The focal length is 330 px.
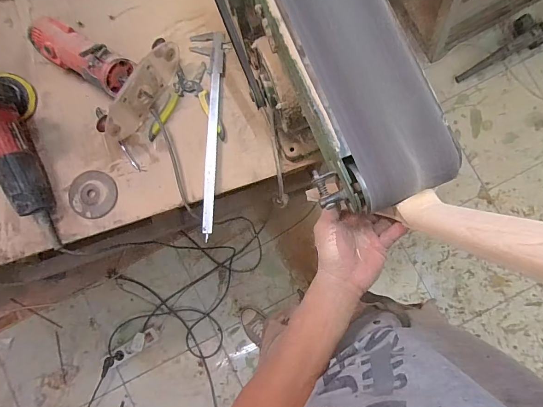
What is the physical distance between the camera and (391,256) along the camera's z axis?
4.136 feet

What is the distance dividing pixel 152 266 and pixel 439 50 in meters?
1.395

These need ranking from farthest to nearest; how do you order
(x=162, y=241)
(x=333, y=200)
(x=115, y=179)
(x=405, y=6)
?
(x=405, y=6) > (x=162, y=241) > (x=115, y=179) > (x=333, y=200)

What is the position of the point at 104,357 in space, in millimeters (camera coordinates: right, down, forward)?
(-624, 579, 1247)

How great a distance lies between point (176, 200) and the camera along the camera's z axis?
610 mm

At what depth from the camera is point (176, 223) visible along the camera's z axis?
1235mm

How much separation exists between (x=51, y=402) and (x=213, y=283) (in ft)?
2.493

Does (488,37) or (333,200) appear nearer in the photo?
(333,200)

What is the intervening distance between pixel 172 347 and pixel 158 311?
14.6 cm

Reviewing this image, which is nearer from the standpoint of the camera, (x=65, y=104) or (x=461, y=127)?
(x=65, y=104)

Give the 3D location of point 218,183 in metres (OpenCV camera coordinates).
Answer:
(-0.096, -0.036, 0.611)

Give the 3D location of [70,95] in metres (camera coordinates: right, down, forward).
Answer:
(-0.382, -0.205, 0.651)

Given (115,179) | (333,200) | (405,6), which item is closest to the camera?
(333,200)

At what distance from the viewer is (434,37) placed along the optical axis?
1255mm

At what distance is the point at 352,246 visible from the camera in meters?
0.388

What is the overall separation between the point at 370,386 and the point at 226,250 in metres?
1.019

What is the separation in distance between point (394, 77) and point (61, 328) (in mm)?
1466

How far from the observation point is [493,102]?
1.302 meters

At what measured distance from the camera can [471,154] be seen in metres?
1.294

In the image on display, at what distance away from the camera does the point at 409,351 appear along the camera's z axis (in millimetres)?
322

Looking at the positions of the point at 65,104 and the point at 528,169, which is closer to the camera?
the point at 65,104

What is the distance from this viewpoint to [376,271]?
384 mm

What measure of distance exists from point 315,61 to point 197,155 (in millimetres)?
336
